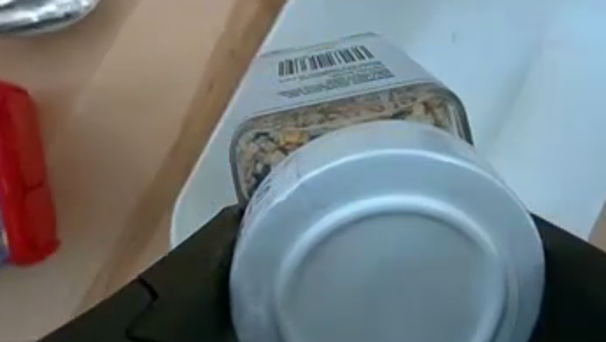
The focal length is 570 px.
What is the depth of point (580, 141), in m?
0.23
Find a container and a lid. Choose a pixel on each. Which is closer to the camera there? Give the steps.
Container: pixel (330, 86), depth ≈ 11.2 cm
Lid: pixel (387, 277), depth ≈ 7.6 cm
Compare the depths: 7.6 < 11.2
Closer to the camera: lid
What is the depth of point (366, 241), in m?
0.07
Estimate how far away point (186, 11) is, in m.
0.25
